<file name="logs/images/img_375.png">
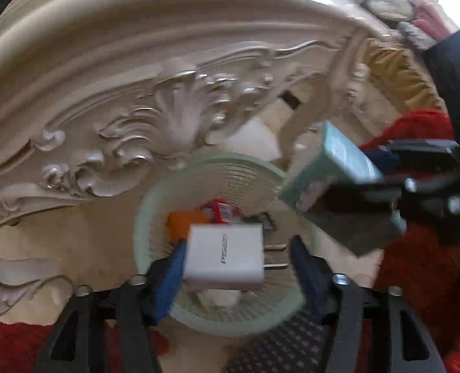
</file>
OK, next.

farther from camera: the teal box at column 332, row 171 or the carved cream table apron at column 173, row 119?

It's the carved cream table apron.

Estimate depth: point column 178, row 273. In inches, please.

About 3.5 inches from the camera.

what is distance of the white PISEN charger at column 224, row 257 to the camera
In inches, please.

The white PISEN charger at column 224, row 257 sits about 3.7 inches away.

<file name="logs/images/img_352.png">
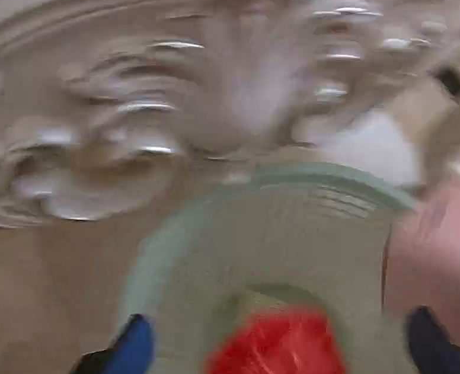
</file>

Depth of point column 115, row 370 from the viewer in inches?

Roughly 3.5 inches.

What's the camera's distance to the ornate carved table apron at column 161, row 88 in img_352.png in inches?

Looks like 5.0 inches.

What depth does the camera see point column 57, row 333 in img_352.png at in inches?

It's about 15.7 inches away.

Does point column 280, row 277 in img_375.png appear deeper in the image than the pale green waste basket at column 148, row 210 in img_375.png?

yes

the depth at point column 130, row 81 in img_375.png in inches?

Looks like 3.9 inches.

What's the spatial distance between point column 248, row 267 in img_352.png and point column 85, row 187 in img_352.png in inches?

The distance is about 8.9 inches.

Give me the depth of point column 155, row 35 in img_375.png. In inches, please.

I'd estimate 3.2 inches.

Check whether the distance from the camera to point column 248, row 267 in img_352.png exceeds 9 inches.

yes

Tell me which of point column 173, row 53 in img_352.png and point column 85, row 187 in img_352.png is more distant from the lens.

Looks like point column 85, row 187 in img_352.png.

